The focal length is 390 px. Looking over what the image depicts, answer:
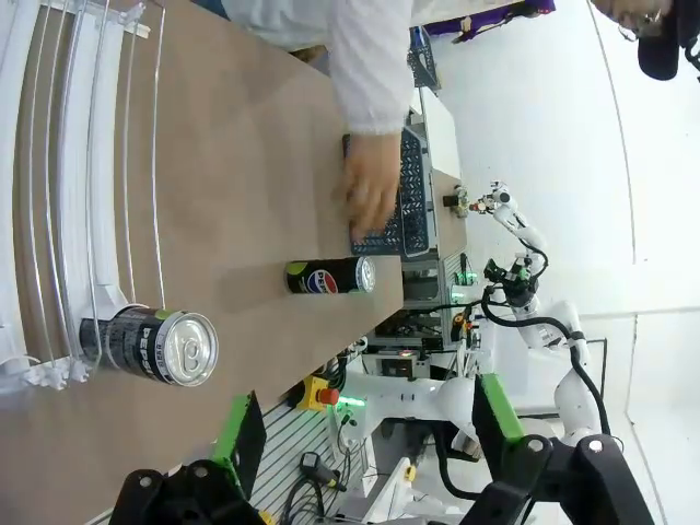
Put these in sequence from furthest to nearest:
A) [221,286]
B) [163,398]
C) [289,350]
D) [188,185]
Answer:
[289,350], [221,286], [188,185], [163,398]

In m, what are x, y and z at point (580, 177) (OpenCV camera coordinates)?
(2.360, -1.123, 3.642)

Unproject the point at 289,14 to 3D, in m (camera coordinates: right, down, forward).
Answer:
(-0.121, -0.474, 0.580)

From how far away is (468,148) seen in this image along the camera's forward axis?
13.615 feet

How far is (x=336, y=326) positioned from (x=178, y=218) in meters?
0.446

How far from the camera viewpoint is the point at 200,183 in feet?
1.545

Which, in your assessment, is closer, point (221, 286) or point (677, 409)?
point (221, 286)

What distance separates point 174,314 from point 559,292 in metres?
4.238

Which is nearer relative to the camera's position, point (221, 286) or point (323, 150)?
point (221, 286)

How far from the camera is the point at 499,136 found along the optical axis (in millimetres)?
3979

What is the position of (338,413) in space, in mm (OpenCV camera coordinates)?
(-53, 358, 1045)

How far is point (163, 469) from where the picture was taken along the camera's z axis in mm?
389

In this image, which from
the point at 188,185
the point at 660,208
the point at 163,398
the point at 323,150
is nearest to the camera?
the point at 163,398

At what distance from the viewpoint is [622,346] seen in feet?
11.636

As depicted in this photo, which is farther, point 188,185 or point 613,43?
point 613,43

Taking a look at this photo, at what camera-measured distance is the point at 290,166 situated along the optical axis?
2.185 feet

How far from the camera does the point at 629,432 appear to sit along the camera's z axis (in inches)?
132.00

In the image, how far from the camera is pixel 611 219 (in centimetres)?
352.6

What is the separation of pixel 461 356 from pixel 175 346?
2.709m

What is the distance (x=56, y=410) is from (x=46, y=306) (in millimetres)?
97

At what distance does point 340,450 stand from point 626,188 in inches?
157.76

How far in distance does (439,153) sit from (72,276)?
106.08 inches

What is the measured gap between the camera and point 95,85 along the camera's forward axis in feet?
1.015
